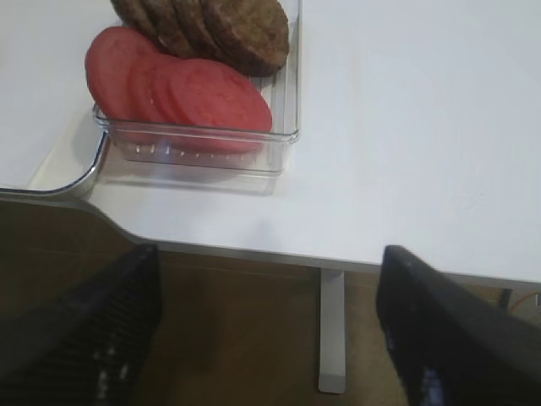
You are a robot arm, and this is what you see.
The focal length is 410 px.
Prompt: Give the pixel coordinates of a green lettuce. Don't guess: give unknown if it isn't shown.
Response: unknown

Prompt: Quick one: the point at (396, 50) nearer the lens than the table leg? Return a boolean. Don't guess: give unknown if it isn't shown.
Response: true

